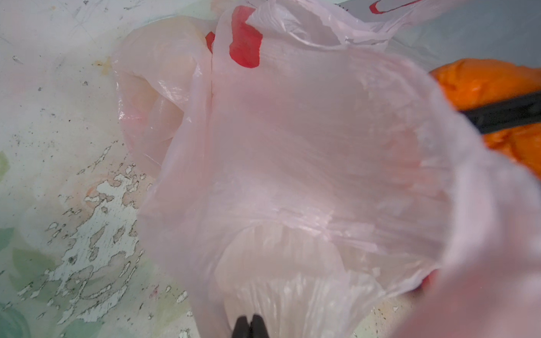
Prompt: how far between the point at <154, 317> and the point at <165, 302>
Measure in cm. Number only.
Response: 1.2

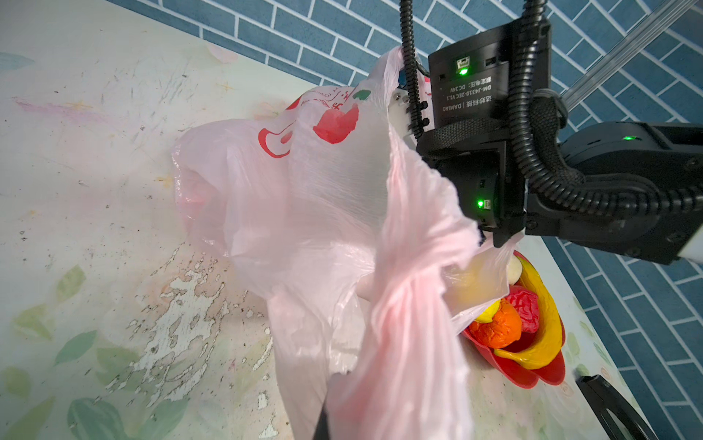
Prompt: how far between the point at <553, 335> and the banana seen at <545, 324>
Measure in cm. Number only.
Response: 1.6

